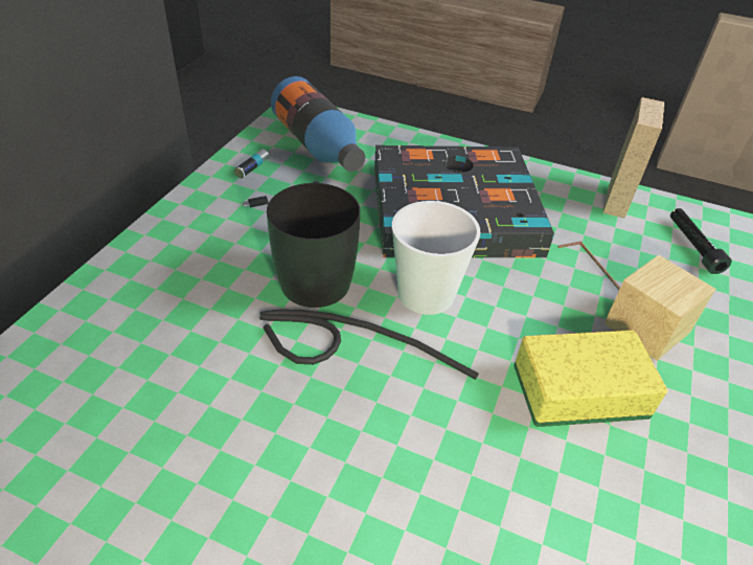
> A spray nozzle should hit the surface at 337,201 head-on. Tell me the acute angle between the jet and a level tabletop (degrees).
approximately 1 degree
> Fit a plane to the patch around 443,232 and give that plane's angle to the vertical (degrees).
approximately 8 degrees
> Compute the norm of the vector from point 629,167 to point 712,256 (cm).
approximately 12.8 cm
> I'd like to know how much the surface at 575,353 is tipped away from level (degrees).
approximately 0 degrees
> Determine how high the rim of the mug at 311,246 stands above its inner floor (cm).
approximately 8.6 cm
